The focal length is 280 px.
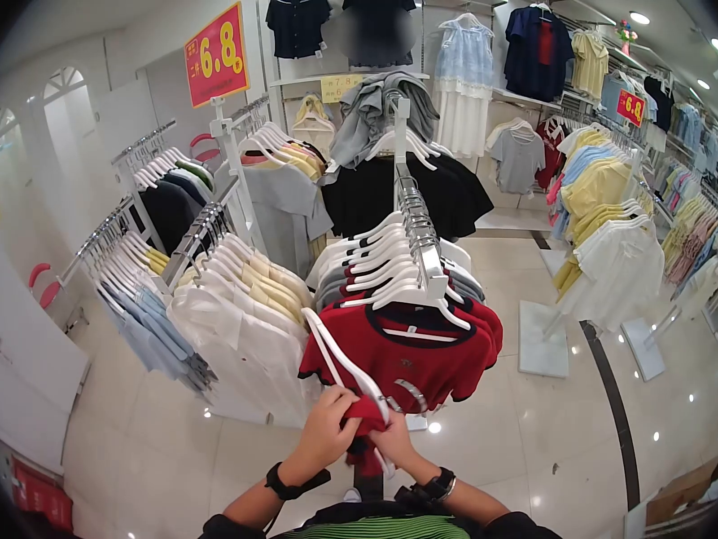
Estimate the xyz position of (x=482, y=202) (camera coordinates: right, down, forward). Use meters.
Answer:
(0.363, -0.195, 0.746)

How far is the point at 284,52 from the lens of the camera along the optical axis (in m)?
1.494

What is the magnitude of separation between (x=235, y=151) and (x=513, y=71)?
2.143 m

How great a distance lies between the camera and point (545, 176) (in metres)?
1.942

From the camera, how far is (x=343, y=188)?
77.4 cm

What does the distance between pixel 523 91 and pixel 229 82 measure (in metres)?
2.161

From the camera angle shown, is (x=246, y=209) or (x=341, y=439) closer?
(x=341, y=439)

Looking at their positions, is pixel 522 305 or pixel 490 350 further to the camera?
pixel 522 305

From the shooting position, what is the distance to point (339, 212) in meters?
0.832

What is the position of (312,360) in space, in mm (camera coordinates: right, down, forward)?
(-106, 208, 606)

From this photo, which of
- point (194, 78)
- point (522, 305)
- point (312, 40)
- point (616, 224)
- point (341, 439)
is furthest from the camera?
point (522, 305)

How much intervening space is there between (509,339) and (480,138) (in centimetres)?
156.4

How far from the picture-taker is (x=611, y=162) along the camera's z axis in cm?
80.5

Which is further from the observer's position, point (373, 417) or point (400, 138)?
point (400, 138)

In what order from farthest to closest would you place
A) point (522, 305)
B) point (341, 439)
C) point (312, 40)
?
point (522, 305)
point (312, 40)
point (341, 439)

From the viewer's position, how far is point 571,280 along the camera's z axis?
1.084 meters

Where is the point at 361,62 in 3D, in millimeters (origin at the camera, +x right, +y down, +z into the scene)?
(10, -1435, 1543)

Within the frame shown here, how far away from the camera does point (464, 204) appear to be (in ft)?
2.439

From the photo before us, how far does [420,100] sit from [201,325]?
86.2 centimetres

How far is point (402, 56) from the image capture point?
144.4 centimetres

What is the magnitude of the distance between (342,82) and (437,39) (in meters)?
0.844

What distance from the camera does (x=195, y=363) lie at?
91.3 centimetres

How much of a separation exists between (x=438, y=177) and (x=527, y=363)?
1463 mm
